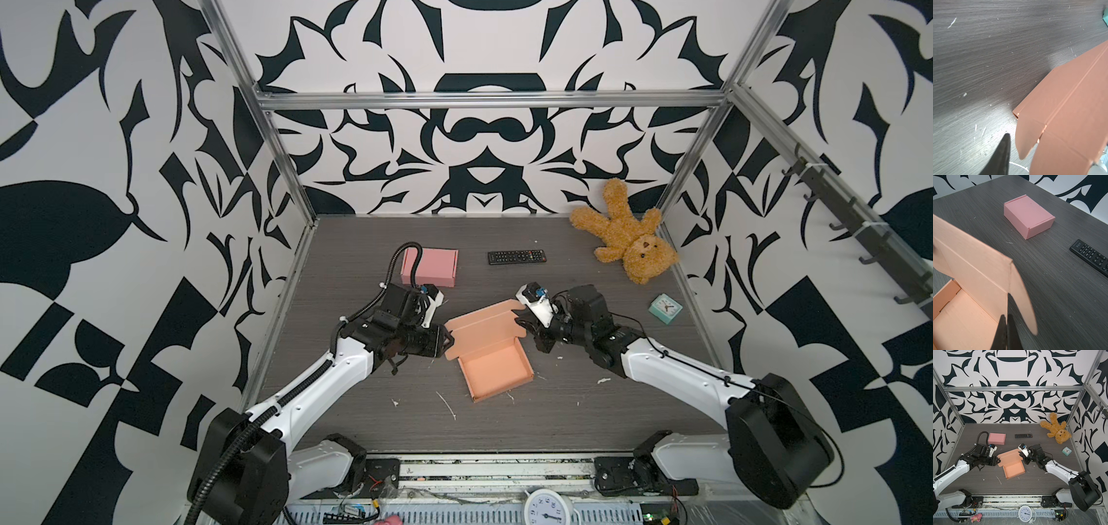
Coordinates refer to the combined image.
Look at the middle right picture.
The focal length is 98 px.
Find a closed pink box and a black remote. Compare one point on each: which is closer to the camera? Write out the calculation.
Closed pink box: at (1029, 215), depth ≈ 31.7 cm
Black remote: at (1107, 269), depth ≈ 24.4 cm
Depths: 24.4 < 31.7
Closer: black remote
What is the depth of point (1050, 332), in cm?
19.4
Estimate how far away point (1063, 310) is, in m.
0.214
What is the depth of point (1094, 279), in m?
0.248
